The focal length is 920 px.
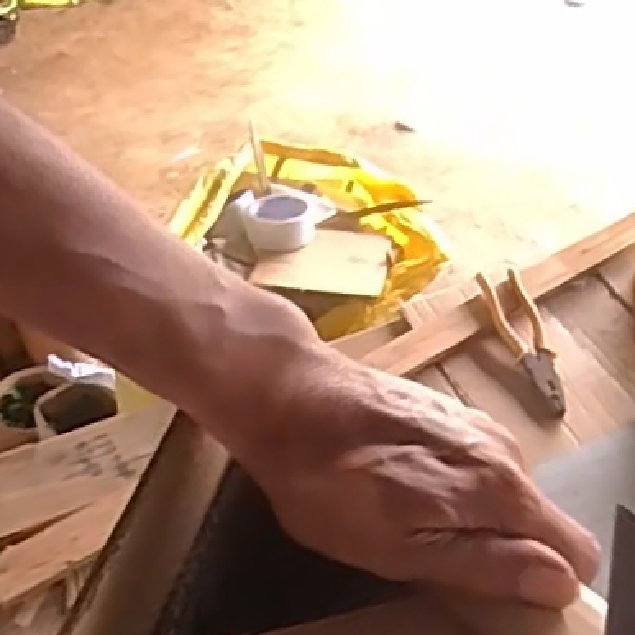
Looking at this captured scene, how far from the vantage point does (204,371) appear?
31.9 cm

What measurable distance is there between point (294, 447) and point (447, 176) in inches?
86.82

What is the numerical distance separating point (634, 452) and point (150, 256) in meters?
0.721

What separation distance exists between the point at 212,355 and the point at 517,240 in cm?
206.7

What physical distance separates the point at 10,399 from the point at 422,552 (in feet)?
4.287

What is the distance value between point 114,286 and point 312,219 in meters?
0.918

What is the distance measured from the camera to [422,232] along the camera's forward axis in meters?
1.201

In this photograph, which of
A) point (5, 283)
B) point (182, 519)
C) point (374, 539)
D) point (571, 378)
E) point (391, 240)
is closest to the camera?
point (5, 283)

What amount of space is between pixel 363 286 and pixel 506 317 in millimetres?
203

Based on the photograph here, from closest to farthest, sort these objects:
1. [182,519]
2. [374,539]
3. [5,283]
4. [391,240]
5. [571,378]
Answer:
[5,283] < [374,539] < [182,519] < [571,378] < [391,240]

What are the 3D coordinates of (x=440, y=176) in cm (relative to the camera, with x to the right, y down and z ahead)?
(34.1, -39.1, 248.8)

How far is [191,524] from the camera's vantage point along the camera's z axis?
36.5cm

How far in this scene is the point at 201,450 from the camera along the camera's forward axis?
14.36 inches

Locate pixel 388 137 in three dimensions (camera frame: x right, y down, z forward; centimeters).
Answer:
(20.2, -51.6, 256.6)

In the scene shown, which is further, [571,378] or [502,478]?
[571,378]

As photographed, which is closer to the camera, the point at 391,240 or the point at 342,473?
the point at 342,473

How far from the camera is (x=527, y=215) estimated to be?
91.33 inches

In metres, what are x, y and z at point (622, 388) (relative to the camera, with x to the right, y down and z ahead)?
(0.327, 0.073, 0.987)

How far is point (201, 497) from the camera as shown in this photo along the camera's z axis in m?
0.370

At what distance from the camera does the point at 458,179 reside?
96.32 inches

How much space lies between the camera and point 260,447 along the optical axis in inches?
13.18

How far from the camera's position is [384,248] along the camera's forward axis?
1.190 meters

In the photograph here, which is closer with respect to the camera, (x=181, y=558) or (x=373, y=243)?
(x=181, y=558)
